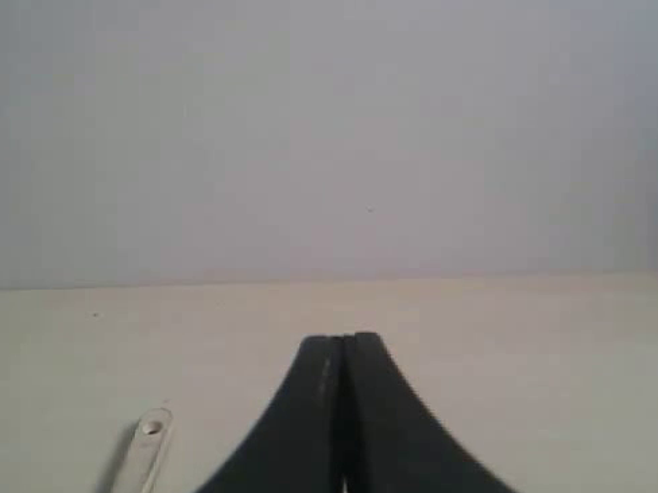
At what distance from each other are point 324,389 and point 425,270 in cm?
62.9

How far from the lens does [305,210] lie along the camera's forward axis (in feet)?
2.24

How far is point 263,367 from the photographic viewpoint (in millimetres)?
567

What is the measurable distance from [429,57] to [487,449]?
1.144 feet

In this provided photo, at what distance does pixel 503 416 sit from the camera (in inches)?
19.83

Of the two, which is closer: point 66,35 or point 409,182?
point 66,35

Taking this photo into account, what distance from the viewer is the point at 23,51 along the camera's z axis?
23.86 inches

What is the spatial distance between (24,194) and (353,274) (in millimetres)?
342

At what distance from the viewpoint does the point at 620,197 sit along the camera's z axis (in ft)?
2.25

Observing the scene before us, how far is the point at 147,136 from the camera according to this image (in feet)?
2.12

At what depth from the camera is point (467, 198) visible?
2.235ft

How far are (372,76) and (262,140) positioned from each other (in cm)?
12.5

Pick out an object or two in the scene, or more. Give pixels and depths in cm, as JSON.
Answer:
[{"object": "paint brush handle", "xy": [143, 454], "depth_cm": 45.6}]

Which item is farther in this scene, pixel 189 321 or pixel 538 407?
pixel 189 321

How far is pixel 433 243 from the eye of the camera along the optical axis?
0.70m

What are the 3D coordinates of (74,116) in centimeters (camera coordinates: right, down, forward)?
(-24.3, -12.5, 63.3)

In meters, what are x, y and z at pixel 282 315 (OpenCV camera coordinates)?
(-0.045, 0.067, 0.648)
